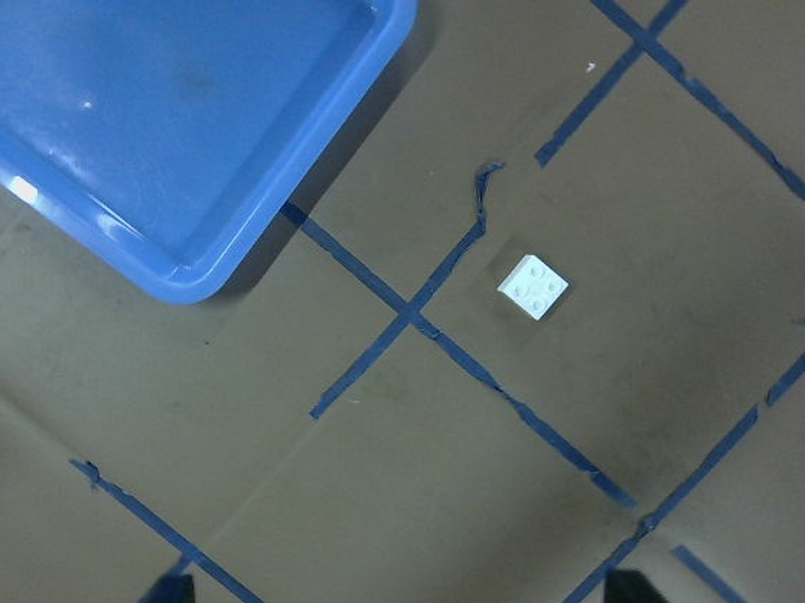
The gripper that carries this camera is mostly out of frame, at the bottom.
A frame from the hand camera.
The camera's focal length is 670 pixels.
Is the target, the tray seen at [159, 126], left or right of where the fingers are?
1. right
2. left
2.
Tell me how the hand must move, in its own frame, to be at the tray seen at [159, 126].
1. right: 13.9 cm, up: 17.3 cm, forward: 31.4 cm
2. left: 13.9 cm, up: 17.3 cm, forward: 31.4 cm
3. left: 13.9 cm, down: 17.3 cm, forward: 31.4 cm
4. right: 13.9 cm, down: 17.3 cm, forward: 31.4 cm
2.
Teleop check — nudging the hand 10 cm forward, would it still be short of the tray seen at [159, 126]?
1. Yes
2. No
1.
